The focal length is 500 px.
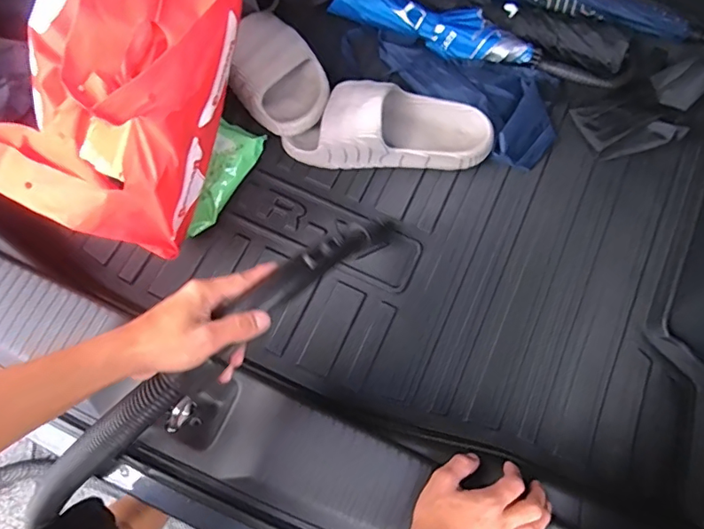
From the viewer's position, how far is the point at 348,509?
0.525m

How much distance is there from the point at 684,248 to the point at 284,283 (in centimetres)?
57.4

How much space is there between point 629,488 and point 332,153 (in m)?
0.565

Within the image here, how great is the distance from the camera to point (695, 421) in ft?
2.079

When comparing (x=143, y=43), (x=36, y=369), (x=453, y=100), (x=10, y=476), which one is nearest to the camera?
(x=36, y=369)

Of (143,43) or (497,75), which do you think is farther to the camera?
(497,75)

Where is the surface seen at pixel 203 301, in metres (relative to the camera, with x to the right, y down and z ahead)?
(-0.126, 0.031, 0.429)

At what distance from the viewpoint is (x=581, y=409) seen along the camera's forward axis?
0.640 metres

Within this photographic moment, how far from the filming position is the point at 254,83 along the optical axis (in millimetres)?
666

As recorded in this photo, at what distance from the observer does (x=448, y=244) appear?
0.705 m

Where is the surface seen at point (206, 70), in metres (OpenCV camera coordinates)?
(-0.153, -0.203, 0.528)

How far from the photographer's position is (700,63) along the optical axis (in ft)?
2.398

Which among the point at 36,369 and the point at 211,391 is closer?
the point at 36,369

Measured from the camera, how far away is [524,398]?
0.640 m

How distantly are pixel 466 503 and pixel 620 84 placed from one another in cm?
64.6

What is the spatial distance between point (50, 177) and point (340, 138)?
342 millimetres

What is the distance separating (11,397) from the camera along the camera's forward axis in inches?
13.70

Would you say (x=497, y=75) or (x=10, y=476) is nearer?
(x=497, y=75)

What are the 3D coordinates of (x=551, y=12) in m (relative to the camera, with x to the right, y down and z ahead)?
(0.300, -0.378, 0.758)

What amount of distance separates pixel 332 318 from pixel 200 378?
252 mm

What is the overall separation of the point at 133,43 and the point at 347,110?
0.896 feet

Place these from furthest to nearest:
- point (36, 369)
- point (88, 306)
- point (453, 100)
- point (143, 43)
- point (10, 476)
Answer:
point (10, 476)
point (453, 100)
point (88, 306)
point (143, 43)
point (36, 369)

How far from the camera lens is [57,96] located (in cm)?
48.6
